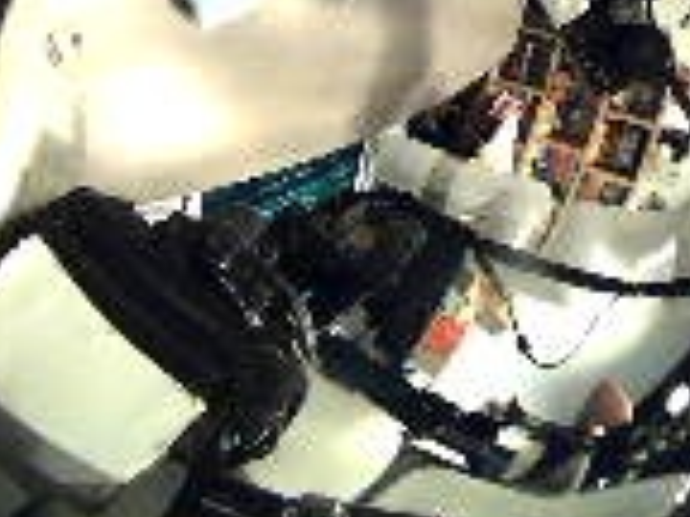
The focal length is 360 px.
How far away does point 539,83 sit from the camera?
225.5cm

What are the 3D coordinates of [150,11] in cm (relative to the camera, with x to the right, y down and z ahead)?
(-11.5, -12.8, 15.9)

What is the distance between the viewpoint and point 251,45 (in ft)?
0.76

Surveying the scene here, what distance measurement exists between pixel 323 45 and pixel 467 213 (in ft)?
1.34

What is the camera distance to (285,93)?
0.965ft

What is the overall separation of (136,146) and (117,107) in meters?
0.03

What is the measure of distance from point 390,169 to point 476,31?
0.31 meters

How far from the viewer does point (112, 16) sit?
0.478 feet

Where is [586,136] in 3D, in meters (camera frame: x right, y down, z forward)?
(1.649, -0.573, 2.277)

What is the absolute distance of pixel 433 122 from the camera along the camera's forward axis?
2504 mm

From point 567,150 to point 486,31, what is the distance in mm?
1955

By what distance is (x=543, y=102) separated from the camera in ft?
7.11

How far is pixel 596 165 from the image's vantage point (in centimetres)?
222.1

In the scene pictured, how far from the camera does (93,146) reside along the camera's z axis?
0.650ft

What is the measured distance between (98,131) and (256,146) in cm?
14.3

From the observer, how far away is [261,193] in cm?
51.3

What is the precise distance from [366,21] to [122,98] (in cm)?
25.7

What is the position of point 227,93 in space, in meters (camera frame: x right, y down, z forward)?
(-0.087, -0.115, 0.247)
